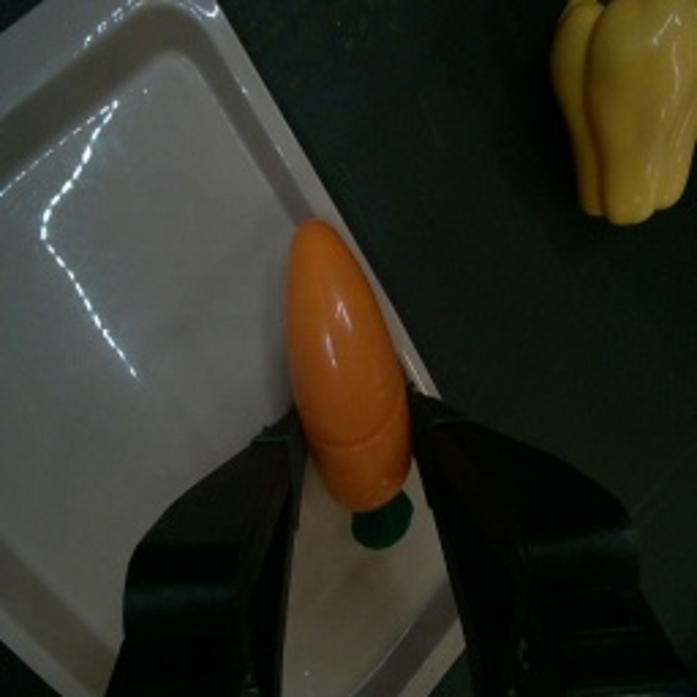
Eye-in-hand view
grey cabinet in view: no
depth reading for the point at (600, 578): 7.2 centimeters
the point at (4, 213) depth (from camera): 12.0 centimeters
